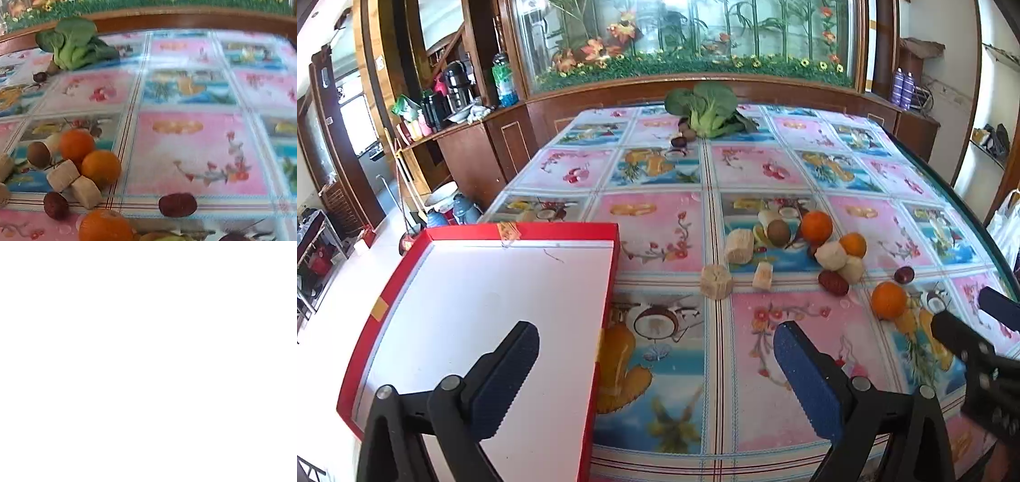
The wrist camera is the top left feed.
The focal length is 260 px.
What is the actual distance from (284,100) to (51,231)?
0.32m

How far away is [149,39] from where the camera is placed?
553mm

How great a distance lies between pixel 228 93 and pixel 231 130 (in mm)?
89

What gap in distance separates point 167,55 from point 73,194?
35.0cm

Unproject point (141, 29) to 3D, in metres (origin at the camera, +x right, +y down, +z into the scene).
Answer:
(-0.028, -0.450, 1.209)

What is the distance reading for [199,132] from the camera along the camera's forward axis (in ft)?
0.86

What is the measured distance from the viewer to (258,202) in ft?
0.59

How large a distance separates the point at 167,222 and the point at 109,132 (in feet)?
0.42

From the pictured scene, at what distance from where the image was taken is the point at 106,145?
252mm

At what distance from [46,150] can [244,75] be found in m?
0.32

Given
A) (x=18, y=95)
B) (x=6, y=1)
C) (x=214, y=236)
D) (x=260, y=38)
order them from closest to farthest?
(x=214, y=236) → (x=18, y=95) → (x=260, y=38) → (x=6, y=1)

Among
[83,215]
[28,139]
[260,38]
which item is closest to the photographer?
[83,215]

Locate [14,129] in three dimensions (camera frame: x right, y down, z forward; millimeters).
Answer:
(-171, 5, 302)

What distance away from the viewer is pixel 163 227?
0.17 metres

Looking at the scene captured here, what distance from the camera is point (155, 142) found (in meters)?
0.25

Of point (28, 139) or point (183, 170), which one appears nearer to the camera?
point (183, 170)

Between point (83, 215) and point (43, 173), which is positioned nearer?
point (83, 215)

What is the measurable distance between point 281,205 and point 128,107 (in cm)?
20.5

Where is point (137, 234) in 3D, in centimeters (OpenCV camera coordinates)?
(-0.7, 7.7, 16.2)

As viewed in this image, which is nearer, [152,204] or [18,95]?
[152,204]

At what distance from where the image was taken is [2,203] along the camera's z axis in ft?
0.62

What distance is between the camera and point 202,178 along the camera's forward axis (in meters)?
0.21

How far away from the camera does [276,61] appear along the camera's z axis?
1.492 ft
